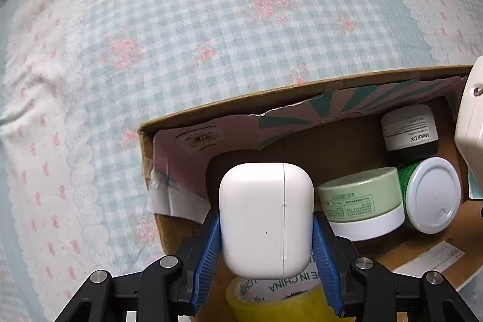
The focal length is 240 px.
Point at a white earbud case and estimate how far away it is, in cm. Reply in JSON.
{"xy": [265, 218], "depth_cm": 10.4}
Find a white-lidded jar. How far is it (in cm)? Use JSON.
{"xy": [432, 194], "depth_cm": 18.1}
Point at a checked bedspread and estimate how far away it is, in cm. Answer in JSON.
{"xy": [148, 31], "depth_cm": 20.4}
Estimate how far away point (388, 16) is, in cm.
23.5
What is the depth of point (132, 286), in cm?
6.7
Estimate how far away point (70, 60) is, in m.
0.196
